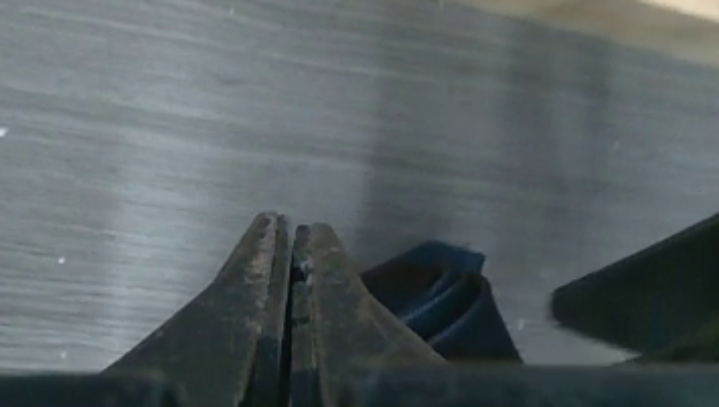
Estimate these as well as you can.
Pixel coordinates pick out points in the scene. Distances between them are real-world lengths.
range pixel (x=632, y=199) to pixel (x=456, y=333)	0.137 m
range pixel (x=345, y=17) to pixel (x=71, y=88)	0.102 m
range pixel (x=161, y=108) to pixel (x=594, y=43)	0.182 m
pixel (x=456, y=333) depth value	0.268 m
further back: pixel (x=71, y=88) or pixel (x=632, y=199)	pixel (x=632, y=199)
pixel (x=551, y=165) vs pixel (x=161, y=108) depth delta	0.062 m
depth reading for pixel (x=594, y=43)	0.363 m
